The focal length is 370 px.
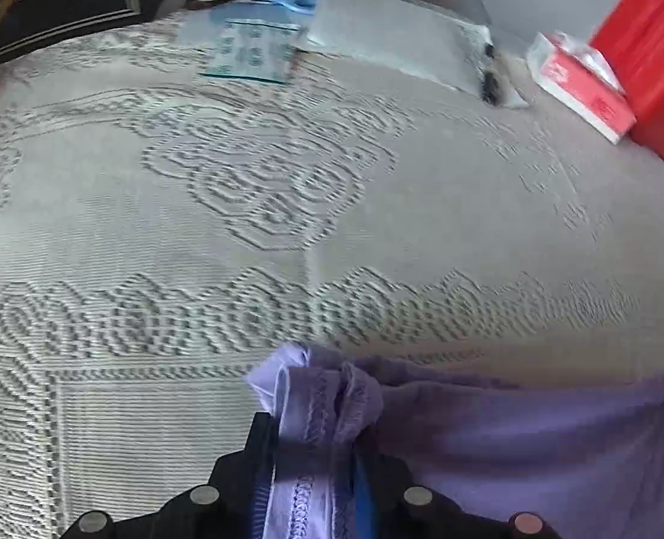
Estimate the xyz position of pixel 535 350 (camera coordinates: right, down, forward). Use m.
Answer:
(0.104, 0.037, 0.164)

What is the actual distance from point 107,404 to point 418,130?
0.22 m

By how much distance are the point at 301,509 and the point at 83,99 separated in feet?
0.83

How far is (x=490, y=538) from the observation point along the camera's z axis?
0.194 ft

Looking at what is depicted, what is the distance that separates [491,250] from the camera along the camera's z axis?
0.606 ft

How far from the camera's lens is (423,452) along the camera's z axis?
13.4 cm

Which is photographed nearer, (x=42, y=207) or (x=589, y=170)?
(x=42, y=207)

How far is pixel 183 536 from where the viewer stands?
0.05 metres

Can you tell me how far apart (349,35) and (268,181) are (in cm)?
17.1

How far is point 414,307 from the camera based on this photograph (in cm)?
15.8

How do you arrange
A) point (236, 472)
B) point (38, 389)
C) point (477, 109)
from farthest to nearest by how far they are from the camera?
point (477, 109), point (38, 389), point (236, 472)

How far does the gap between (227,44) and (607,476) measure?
361 mm

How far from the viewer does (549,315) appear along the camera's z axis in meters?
0.18

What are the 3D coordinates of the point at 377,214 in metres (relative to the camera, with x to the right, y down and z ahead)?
(0.022, -0.027, 0.176)

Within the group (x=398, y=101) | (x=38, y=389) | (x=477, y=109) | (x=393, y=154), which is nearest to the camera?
(x=38, y=389)

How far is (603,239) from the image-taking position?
0.23 meters

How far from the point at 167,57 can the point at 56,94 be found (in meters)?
0.08

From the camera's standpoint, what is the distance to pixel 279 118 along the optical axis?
19.4 cm

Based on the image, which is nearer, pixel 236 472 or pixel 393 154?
pixel 236 472

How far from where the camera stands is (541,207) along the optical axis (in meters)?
0.21

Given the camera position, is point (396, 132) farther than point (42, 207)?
Yes

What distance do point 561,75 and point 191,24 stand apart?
33.8cm

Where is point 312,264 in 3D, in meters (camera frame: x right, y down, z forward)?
(-0.008, -0.002, 0.156)
